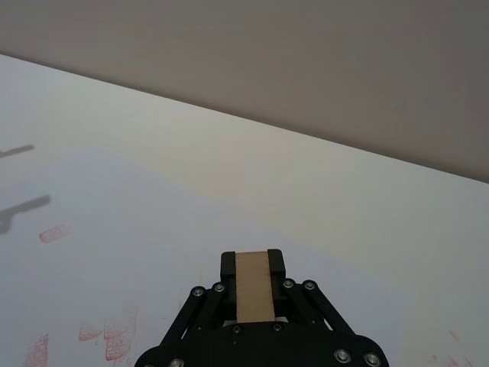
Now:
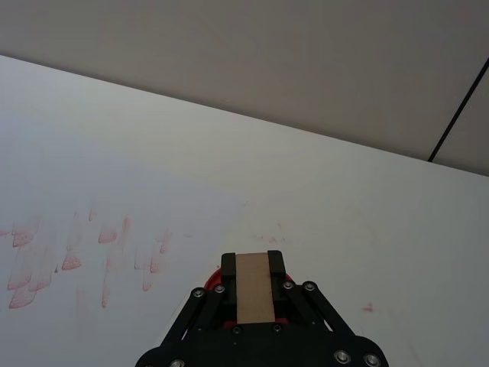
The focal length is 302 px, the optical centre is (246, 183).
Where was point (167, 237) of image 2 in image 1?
hidden
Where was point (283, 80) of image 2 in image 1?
[409, 108]
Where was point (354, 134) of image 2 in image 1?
out of view
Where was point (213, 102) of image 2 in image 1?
[309, 129]
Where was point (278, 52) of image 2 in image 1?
[409, 73]
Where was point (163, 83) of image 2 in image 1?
[249, 106]
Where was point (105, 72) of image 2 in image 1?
[182, 92]
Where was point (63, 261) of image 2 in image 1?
out of view
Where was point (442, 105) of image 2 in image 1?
out of view
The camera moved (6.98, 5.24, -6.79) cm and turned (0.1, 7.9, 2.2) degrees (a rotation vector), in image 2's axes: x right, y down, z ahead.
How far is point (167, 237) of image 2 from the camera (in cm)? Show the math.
In image 1: hidden, so can't triangulate
Estimated depth ≈ 23.6 cm
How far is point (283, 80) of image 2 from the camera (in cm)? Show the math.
In image 1: (409, 108)
Lens distortion: small
Without the rotation = (409, 108) rotated by (-0.1, -7.9, -2.2) degrees = (356, 108)
Parallax in x = 356 − 283 = 73 px
Pixels from centre = 356 − 246 = 110 px
Depth = (focal length × move right − pixels from centre × move ahead) / parallax = (302 × 6.98 − 110 × (-6.79)) / 73 = (2107.96 − (-746.9)) / 73 = 2854.86 / 73 = 39.1 cm
